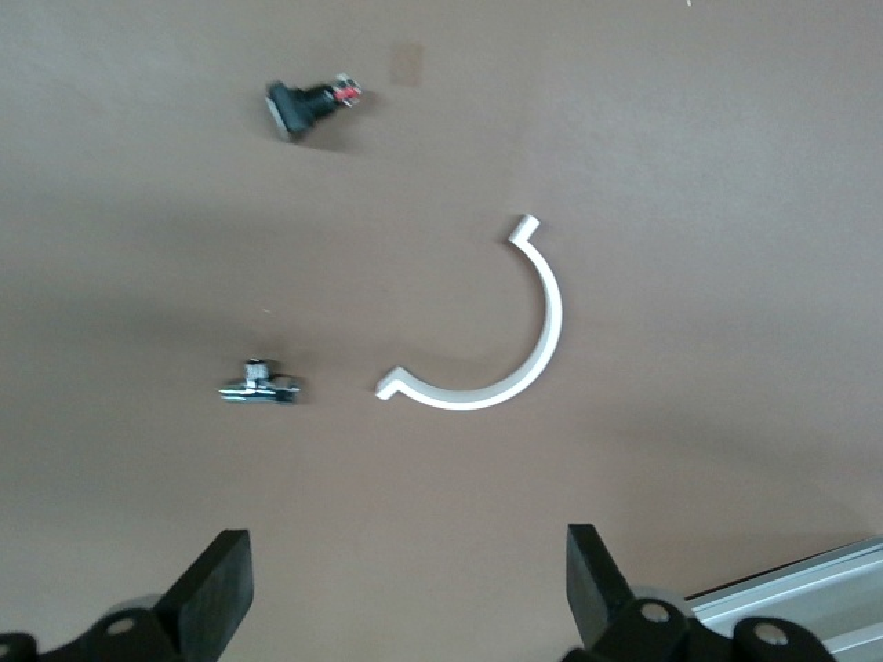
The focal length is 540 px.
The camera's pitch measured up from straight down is 16 deg.
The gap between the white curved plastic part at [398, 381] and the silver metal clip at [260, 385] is 0.067 m.
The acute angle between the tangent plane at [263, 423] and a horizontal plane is 0 deg.
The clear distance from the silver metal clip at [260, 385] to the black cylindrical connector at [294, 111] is 0.180 m.
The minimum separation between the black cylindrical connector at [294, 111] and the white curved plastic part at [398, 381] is 0.151 m.
